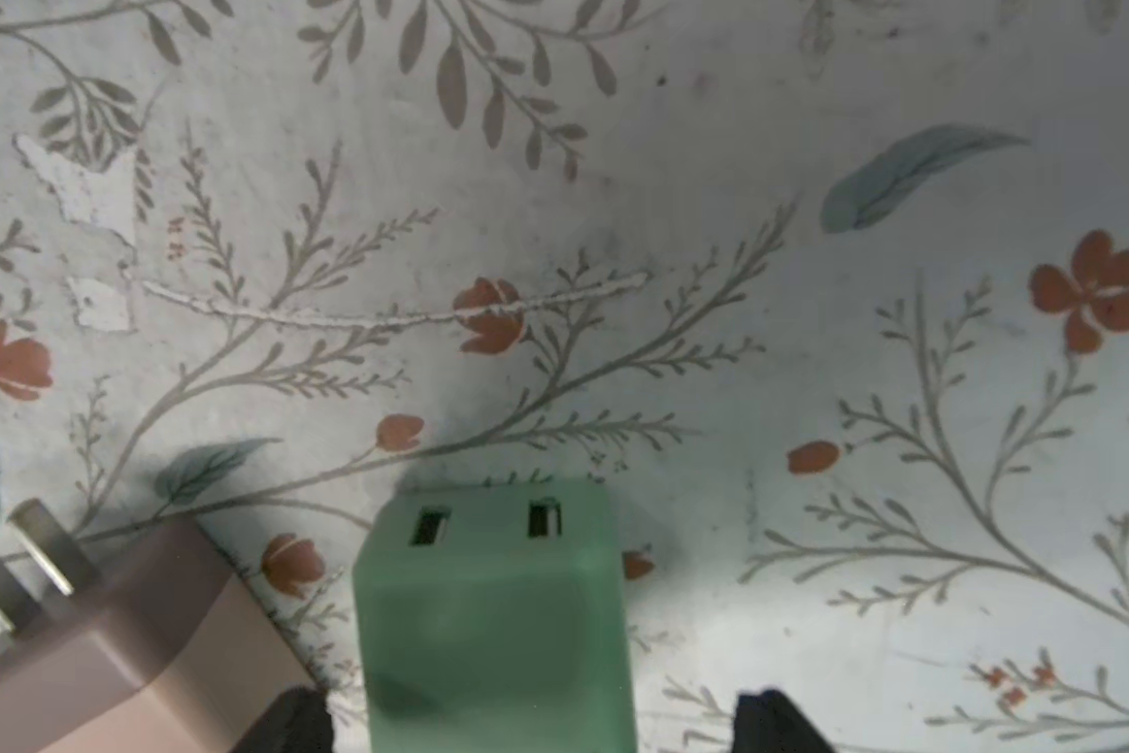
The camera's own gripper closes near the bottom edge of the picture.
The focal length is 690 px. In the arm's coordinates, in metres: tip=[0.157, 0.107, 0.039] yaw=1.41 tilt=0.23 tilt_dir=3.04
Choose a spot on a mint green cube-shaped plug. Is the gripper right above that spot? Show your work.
Mint green cube-shaped plug: pixel (495, 654)
Where the gripper would land: (549, 701)
Error right in the picture ≈ -0.008 m
Error up in the picture ≈ 0.007 m
Picture right, in the arm's axes = (cos(yaw), sin(yaw)) = (cos(1.41), sin(1.41)) = (0.160, 0.987)
Picture up, in the arm's axes = (-sin(yaw), cos(yaw)) = (-0.987, 0.160)
Move = error right * picture right + error up * picture up = -0.008 * (0.160, 0.987) + 0.007 * (-0.987, 0.160) = (-0.008, -0.007) m
Target = tip + move = (0.157, 0.107) + (-0.008, -0.007) = (0.149, 0.100) m
Length of the move = sqrt((-0.008)^2 + (-0.007)^2) = 0.011 m
Lined up (within 0.02 m)? 0.011 < 0.02, so yes
